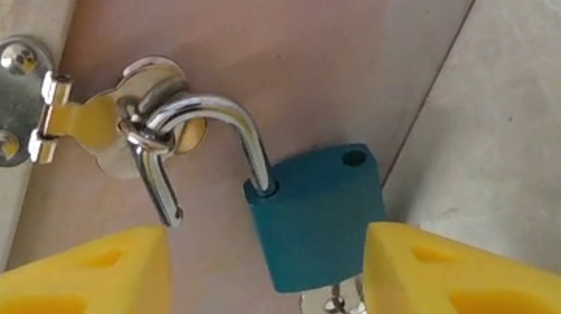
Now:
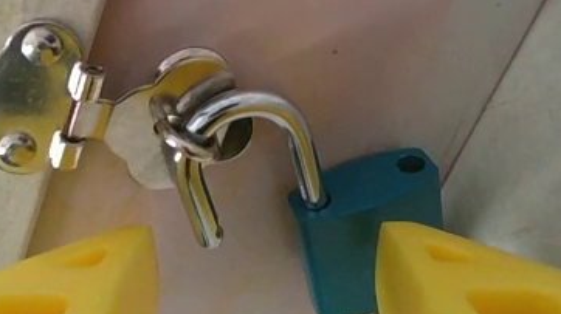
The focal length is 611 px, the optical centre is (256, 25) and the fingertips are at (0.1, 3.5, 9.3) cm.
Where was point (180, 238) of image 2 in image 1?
[146, 220]
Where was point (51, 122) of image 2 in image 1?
[29, 123]
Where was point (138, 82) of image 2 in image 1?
[103, 87]
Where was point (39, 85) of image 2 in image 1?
[17, 92]
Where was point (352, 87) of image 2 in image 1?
[298, 87]
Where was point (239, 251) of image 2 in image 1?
[201, 232]
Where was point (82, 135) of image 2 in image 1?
[56, 133]
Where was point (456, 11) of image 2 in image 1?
[388, 18]
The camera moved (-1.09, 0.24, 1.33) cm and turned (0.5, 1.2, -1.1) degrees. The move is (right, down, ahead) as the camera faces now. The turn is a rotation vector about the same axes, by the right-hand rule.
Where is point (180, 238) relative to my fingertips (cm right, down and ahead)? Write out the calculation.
Match in image 1: (146, 220)
Lens distortion: small
Without the rotation = (146, 220) rotated by (-0.5, -1.2, 1.1) degrees = (129, 224)
Shift in x = 129 - 180 = -51 px
Pixels from centre = 129 - 256 = -127 px
Depth = (focal length * move right - pixels from centre * move ahead) / shift = (611 * (-1.09) - (-127) * 1.33) / (-51) = (-665.99 - (-168.91)) / (-51) = -497.08 / (-51) = 9.7 cm
Right of the camera = (x - centre x) * depth / focal length = (180 - 256) * 9.7 / 611 = -1.2 cm
Down from the camera = (y - centre y) * depth / focal length = (238 - 25) * 9.7 / 611 = 3.4 cm
From the fingertips = (right, down, depth) - fingertips = (-1.2, 3.4, 9.7) - (0.1, 3.5, 9.3) = (-1.3, -0.1, 0.4) cm
Is that point where the fingertips would close? yes
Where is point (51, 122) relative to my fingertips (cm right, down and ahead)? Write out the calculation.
Match in image 1: (29, 123)
Lens distortion: small
Without the rotation = (29, 123) rotated by (-0.5, -1.2, 1.1) degrees = (12, 125)
Shift in x = 12 - 51 = -39 px
Pixels from centre = 12 - 256 = -244 px
Depth = (focal length * move right - pixels from centre * move ahead) / shift = (611 * (-1.09) - (-244) * 1.33) / (-39) = (-665.99 - (-324.52)) / (-39) = -341.47 / (-39) = 8.8 cm
Right of the camera = (x - centre x) * depth / focal length = (51 - 256) * 8.8 / 611 = -3.0 cm
Down from the camera = (y - centre y) * depth / focal length = (122 - 25) * 8.8 / 611 = 1.4 cm
From the fingertips = (right, down, depth) - fingertips = (-3.0, 1.4, 8.8) - (0.1, 3.5, 9.3) = (-3.1, -2.1, -0.5) cm
Is that point where the fingertips would close? no
